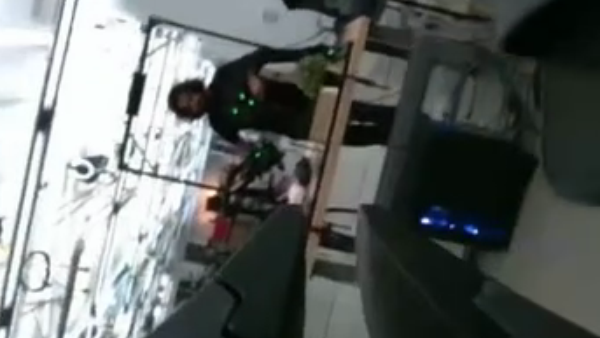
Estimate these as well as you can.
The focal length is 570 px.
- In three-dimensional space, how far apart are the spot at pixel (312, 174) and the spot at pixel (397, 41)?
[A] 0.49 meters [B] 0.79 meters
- [B]
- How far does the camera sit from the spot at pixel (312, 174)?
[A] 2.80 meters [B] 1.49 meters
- [A]
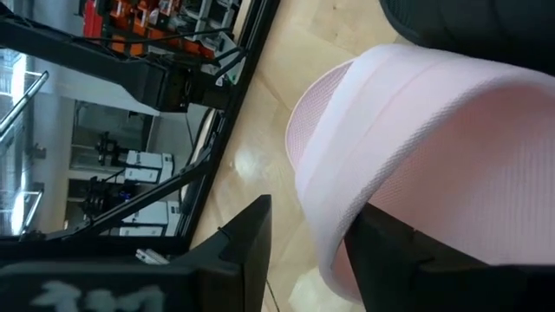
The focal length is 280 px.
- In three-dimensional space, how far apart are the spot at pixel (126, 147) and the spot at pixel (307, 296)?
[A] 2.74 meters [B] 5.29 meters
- [B]
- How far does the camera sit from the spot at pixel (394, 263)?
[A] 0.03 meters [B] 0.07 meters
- [B]
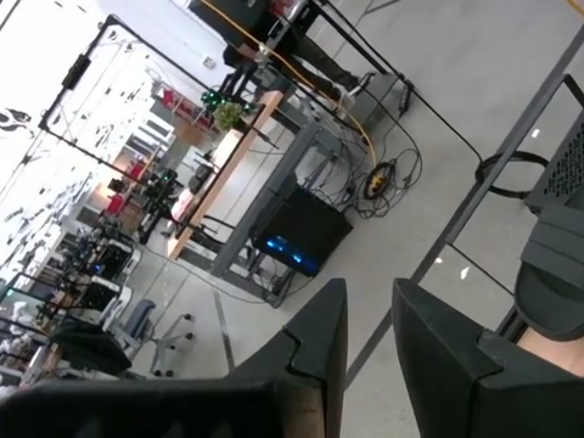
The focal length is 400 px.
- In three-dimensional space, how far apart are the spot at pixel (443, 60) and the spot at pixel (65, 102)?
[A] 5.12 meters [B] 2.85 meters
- [B]
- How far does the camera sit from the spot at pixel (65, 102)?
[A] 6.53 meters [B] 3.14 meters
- [B]
